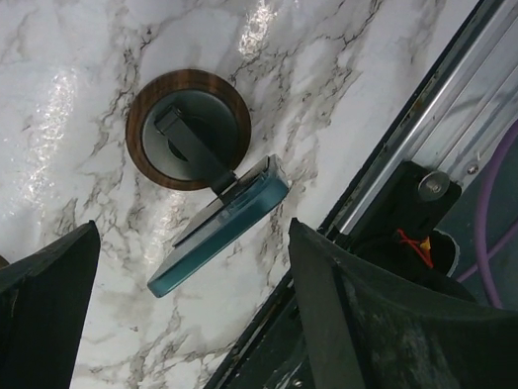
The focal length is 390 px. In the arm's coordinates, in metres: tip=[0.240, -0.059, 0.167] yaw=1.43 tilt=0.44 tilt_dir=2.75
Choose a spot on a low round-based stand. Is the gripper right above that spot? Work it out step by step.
Low round-based stand: pixel (205, 103)
Going straight down, the gripper lands at: (193, 233)
Gap right in the picture ≈ 0.021 m
Gap up in the picture ≈ 0.013 m
Picture right, in the arm's axes = (cos(yaw), sin(yaw)) = (cos(1.43), sin(1.43)) = (0.140, 0.990)
Picture up, in the arm's axes = (-sin(yaw), cos(yaw)) = (-0.990, 0.140)
Move = gap right × picture right + gap up × picture up = 0.021 × (0.140, 0.990) + 0.013 × (-0.990, 0.140) = (-0.010, 0.023) m
New position = tip + move = (0.240, -0.059) + (-0.010, 0.023) = (0.230, -0.036) m
Length of the move = √((-0.010)² + 0.023²) = 0.025 m
Lined up (within 0.02 m)? 0.025 ≥ 0.02, so no
